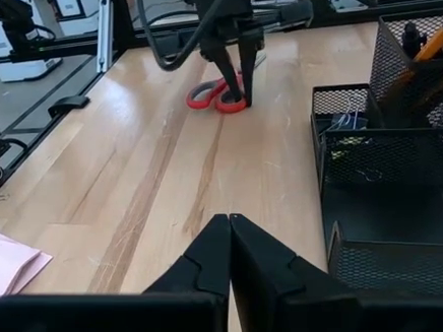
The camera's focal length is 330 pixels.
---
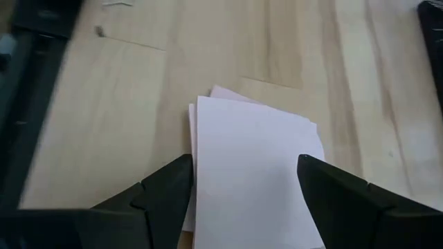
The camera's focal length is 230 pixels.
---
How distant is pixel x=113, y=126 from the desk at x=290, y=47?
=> About 11.8 centimetres
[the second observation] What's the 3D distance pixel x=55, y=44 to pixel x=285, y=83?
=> About 11.7 centimetres
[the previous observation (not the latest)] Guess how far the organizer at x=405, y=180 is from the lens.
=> About 26.0 centimetres
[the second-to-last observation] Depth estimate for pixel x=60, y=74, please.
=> About 279.5 centimetres
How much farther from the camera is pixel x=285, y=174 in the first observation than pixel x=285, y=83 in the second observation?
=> 16.2 centimetres
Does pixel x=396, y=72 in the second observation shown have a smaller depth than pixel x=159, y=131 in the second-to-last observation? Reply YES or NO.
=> YES
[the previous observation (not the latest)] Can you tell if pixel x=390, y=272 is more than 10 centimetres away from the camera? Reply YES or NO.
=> YES
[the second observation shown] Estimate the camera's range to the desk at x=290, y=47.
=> About 14.7 centimetres
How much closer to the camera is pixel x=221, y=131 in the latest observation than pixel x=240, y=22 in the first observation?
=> 25.2 centimetres
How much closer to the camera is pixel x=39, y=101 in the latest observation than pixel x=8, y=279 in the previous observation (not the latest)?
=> 14.8 centimetres
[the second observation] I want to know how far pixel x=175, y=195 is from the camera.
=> About 7.9 centimetres
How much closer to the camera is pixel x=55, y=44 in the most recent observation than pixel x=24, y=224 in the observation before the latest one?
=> 19.9 centimetres
